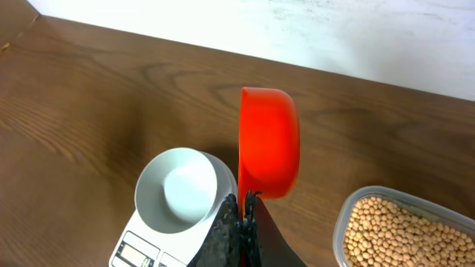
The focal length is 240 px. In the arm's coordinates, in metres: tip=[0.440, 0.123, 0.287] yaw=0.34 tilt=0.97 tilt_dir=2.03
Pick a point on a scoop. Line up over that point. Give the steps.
Scoop: pixel (269, 133)
Spot straight below the gripper: (269, 258)
Error right in the picture ≈ 0.016 m
Error up in the picture ≈ 0.034 m
Picture right, in the arm's axes = (cos(yaw), sin(yaw)) = (cos(0.34), sin(0.34)) = (0.943, 0.333)
Picture up, in the arm's axes = (-sin(yaw), cos(yaw)) = (-0.333, 0.943)
Move = error right × picture right + error up × picture up = 0.016 × (0.943, 0.333) + 0.034 × (-0.333, 0.943) = (0.004, 0.037) m
Goal = tip + move = (0.440, 0.123) + (0.004, 0.037) = (0.444, 0.160) m
Length of the move = √(0.004² + 0.037²) = 0.037 m
Already lined up (within 0.02 m)? 0.037 ≥ 0.02, so no
